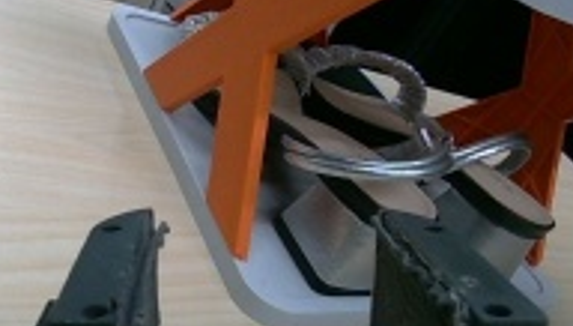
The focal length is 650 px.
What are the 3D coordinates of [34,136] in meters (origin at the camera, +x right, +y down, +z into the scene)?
(-0.120, -0.013, 0.298)

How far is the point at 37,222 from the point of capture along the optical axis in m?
0.255

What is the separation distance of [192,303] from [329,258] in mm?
70

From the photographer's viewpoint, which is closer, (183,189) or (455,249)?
(455,249)

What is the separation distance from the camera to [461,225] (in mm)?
360

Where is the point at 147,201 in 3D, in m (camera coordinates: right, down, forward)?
(-0.067, 0.019, 0.304)

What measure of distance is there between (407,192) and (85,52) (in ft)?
0.684

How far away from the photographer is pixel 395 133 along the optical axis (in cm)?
42.3

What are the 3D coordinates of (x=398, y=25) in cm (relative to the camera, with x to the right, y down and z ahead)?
(24.7, -30.7, 153.3)

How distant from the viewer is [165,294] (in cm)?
26.2

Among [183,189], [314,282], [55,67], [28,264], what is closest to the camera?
[28,264]

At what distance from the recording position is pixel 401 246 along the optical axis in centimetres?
9.6

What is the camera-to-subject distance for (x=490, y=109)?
461 mm

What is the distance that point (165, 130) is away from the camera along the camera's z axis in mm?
347

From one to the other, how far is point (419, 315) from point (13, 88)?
286 millimetres

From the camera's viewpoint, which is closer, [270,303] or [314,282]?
[270,303]

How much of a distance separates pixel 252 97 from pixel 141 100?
4.11 inches

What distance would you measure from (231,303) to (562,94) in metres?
0.265

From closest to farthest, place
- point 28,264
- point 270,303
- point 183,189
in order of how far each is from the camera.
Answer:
point 28,264
point 270,303
point 183,189

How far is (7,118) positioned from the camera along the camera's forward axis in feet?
0.977

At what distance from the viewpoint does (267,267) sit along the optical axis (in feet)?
0.969

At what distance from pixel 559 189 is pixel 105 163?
0.458m

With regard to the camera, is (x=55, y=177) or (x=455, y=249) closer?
(x=455, y=249)
